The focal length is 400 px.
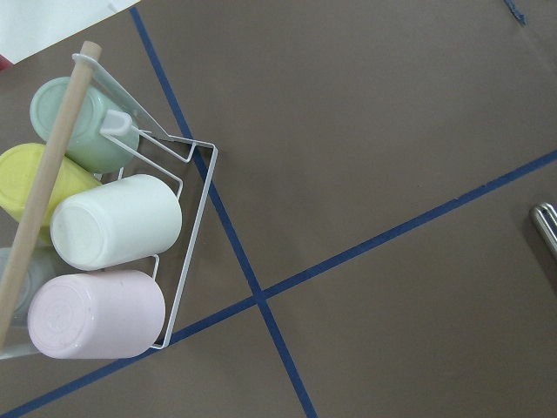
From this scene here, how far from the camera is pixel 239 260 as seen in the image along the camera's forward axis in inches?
17.31

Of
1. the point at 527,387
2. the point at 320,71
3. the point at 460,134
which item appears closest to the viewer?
the point at 527,387

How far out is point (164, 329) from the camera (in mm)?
431

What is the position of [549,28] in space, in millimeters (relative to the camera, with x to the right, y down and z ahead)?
(307, -207, 455)

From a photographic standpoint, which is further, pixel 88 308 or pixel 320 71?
pixel 320 71

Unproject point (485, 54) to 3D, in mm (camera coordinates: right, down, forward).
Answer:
(233, -177, 456)

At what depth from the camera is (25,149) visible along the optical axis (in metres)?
0.313

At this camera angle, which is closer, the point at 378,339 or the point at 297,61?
the point at 378,339

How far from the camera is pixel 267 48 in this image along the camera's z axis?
0.484m

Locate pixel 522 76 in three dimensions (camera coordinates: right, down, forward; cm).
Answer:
(27.1, -15.0, 44.8)

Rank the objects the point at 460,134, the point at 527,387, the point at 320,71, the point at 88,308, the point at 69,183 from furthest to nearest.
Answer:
the point at 320,71, the point at 460,134, the point at 527,387, the point at 69,183, the point at 88,308

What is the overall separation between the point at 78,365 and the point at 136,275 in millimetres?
171

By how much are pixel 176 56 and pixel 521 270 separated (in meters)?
0.455

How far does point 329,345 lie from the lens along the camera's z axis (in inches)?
16.31

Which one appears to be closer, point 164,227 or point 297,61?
point 164,227

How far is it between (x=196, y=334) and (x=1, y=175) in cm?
23.5

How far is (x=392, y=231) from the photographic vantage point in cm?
43.0

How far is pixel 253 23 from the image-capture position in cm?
49.1

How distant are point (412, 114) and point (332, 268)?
0.194 metres

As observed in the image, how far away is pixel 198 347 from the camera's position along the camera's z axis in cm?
42.7

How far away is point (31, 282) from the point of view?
301 mm

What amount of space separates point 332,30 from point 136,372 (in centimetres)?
44.3

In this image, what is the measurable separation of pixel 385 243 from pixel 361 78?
0.191 m
